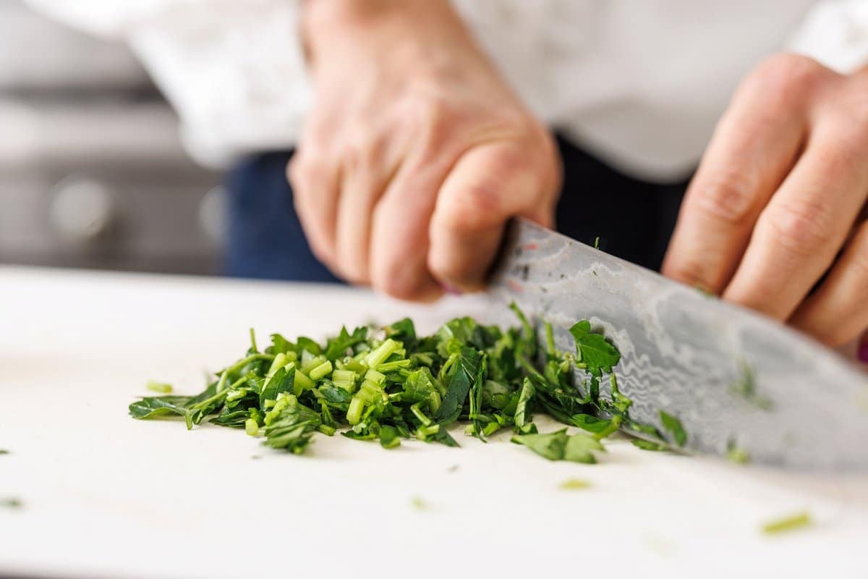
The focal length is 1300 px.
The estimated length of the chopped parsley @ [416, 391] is 16.0 cm.
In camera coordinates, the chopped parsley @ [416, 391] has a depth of 37.6 cm.
